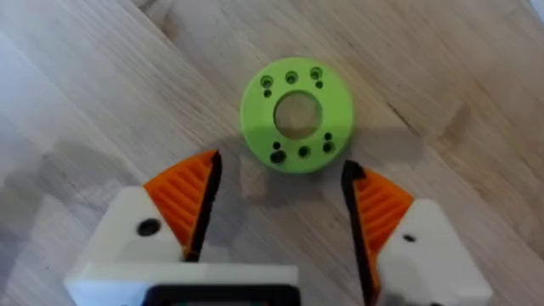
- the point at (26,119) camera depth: 25 cm
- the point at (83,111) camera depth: 25 cm
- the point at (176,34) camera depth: 25 cm
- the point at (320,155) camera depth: 24 cm
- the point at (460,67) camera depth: 26 cm
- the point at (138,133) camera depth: 25 cm
